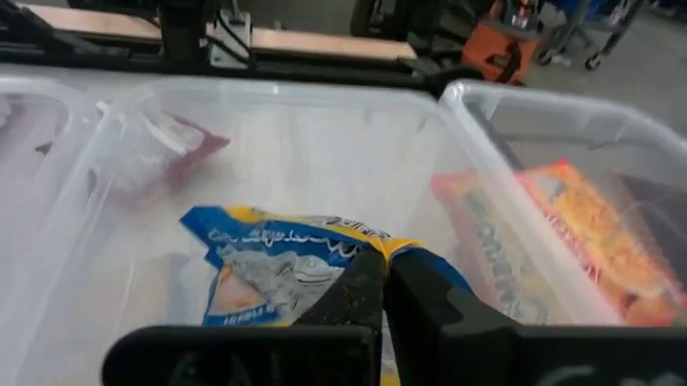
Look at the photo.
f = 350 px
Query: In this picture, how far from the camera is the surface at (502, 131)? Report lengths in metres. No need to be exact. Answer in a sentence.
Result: Along the camera's viewing axis, the surface at (502, 131) is 0.25 metres out.
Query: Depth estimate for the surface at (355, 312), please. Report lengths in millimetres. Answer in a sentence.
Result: The surface at (355, 312) is at a depth of 62 millimetres.
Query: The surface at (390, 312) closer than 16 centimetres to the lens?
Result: yep
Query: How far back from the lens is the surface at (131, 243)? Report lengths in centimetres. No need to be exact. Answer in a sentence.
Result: The surface at (131, 243) appears at a camera distance of 28 centimetres.
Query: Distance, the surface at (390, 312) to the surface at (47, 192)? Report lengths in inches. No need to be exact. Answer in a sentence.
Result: The surface at (47, 192) lies at a distance from the surface at (390, 312) of about 13 inches.
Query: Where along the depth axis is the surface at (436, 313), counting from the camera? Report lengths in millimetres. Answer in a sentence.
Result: Relative to the camera, the surface at (436, 313) sits at a depth of 62 millimetres.
